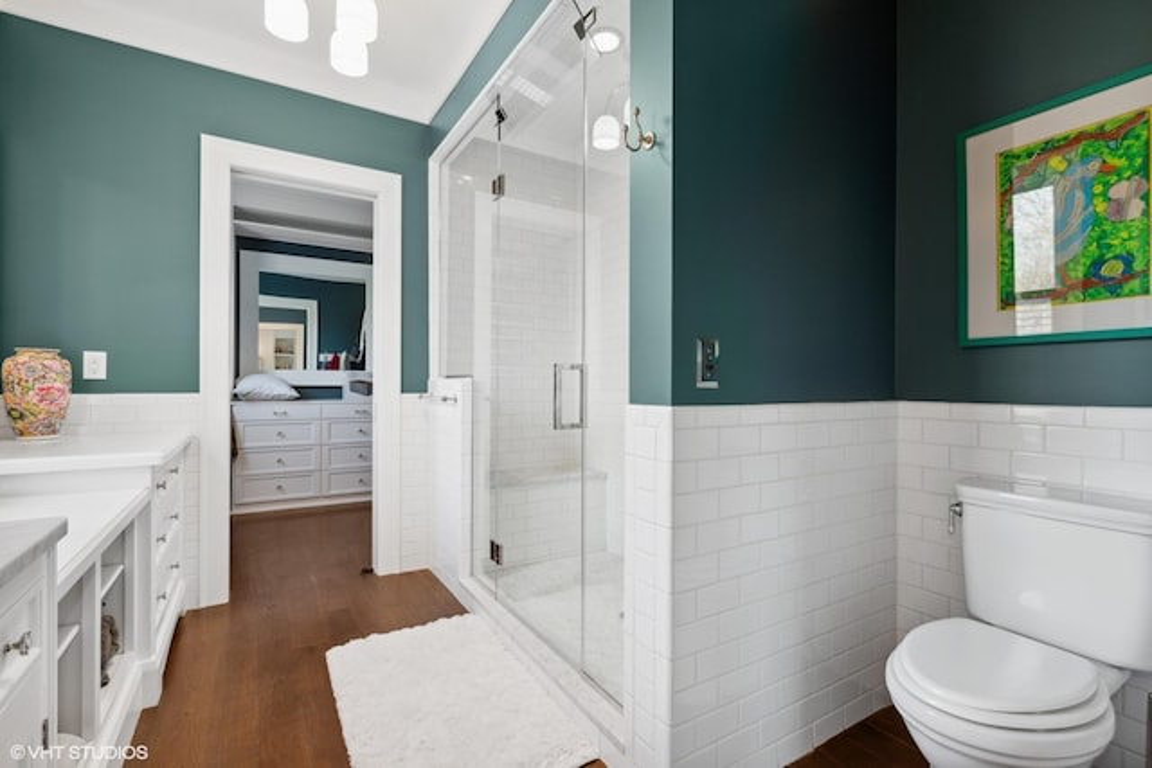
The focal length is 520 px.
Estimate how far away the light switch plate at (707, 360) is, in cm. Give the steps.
Endpoints: (707, 338), (706, 389)
True size ~ 13.5 cm
Apparent size = sqrt((707 - 706)**2 + (389 - 338)**2) = 51 px
Distance from the camera = focal length * true size / apparent size = 520 * 13.5 / 51 = 137.6 cm
